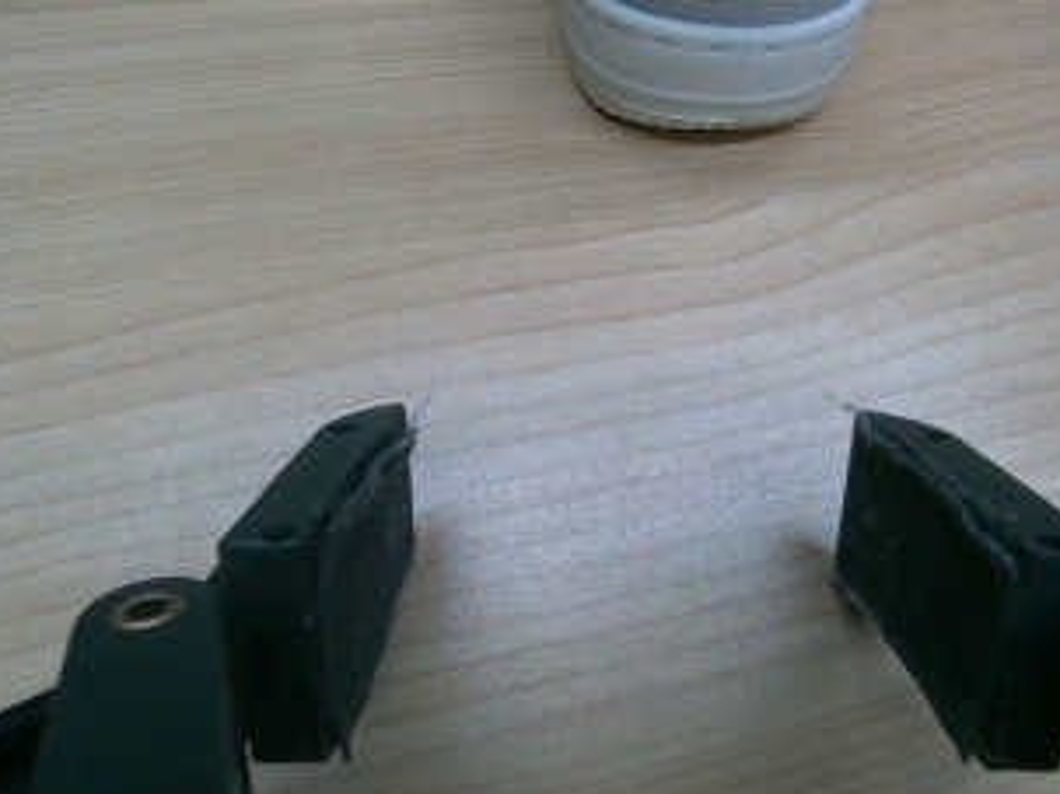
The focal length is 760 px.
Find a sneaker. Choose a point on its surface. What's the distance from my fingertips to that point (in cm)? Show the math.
Where the fingertips would meet: pixel (621, 470), depth ≈ 11.4 cm
Sneaker: pixel (683, 61), depth ≈ 13.3 cm
Forward = object depth - fingertip depth = 13.3 - 11.4 = 1.9 cm
Right of the fingertips ≈ 1.3 cm
Down from the fingertips ≈ -7.1 cm
Straight-line distance = sqrt(forward^2 + right^2 + down^2) = sqrt(1.9^2 + 1.3^2 + (-7.1)^2) = 7.5 cm
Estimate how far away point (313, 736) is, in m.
0.068
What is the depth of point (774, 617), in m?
0.103
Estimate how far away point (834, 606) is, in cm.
10.4
